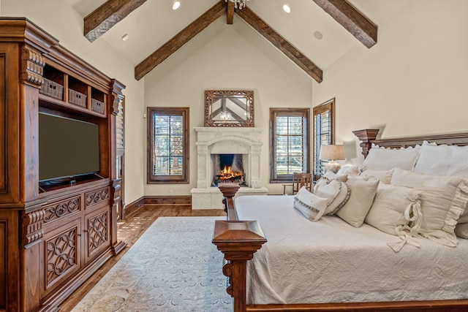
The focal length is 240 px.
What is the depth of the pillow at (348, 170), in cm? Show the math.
Opposite edges: (338, 170), (363, 170)
Physical size: about 30.2 cm
Size in the image = 363 - 338 = 25 px
Distance = focal length * physical size / size in the image = 240 * 30.2 / 25 = 289.9 cm
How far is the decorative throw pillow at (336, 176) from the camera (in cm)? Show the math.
Opposite edges: (324, 174), (347, 179)
Physical size: about 22.3 cm
Size in the image = sqrt((347 - 324)^2 + (179 - 174)^2) = 24 px
Distance = focal length * physical size / size in the image = 240 * 22.3 / 24 = 223.0 cm
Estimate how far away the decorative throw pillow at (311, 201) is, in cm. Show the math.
Opposite edges: (294, 196), (324, 212)
Physical size: about 28.4 cm
Size in the image = sqrt((324 - 294)^2 + (212 - 196)^2) = 34 px
Distance = focal length * physical size / size in the image = 240 * 28.4 / 34 = 200.5 cm
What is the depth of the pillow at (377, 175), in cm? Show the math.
Opposite edges: (359, 175), (392, 174)
Physical size: about 32.2 cm
Size in the image = sqrt((392 - 359)^2 + (175 - 174)^2) = 33 px
Distance = focal length * physical size / size in the image = 240 * 32.2 / 33 = 234.2 cm
